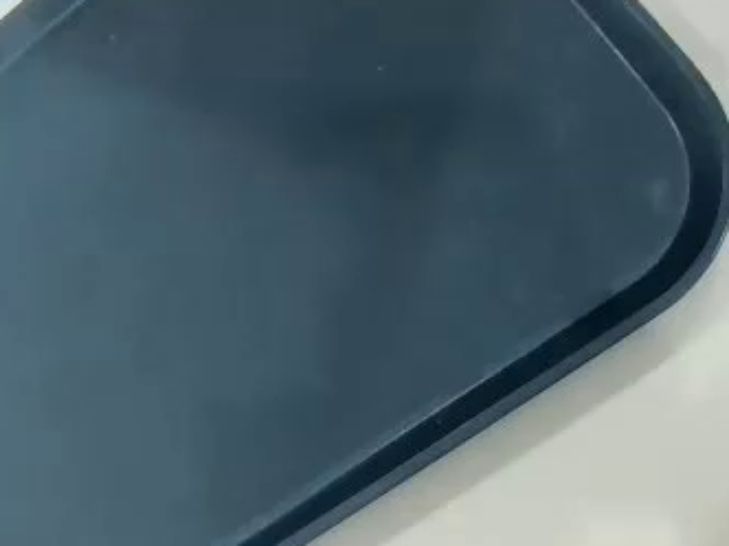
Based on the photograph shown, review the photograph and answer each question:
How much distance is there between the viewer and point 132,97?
31.2 centimetres

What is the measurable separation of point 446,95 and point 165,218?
112 mm

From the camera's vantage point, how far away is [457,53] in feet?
0.92

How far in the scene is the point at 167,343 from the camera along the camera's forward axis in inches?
11.03

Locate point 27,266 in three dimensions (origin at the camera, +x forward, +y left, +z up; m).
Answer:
(0.305, 0.137, 0.006)

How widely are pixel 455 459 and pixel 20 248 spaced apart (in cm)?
19.4

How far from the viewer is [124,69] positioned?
1.040 feet

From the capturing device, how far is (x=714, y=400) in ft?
0.76

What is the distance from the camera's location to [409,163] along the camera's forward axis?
0.27 m

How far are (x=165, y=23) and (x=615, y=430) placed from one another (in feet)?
0.78

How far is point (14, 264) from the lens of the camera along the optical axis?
307 millimetres

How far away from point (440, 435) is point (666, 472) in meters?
0.07

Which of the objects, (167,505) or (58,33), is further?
(58,33)

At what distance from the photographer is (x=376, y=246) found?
269 mm

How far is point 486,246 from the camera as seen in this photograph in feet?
0.85

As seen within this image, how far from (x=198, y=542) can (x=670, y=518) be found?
0.16 m

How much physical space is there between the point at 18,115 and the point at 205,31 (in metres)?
0.09

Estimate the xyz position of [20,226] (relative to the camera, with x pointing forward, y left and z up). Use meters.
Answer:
(0.311, 0.143, 0.022)

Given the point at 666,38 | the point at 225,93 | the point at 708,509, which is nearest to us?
the point at 708,509

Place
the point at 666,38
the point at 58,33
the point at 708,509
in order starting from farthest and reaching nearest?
the point at 58,33
the point at 666,38
the point at 708,509

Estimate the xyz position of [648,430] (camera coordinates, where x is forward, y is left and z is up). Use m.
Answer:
(0.236, -0.089, -0.049)

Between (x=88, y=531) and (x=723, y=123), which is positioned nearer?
(x=723, y=123)
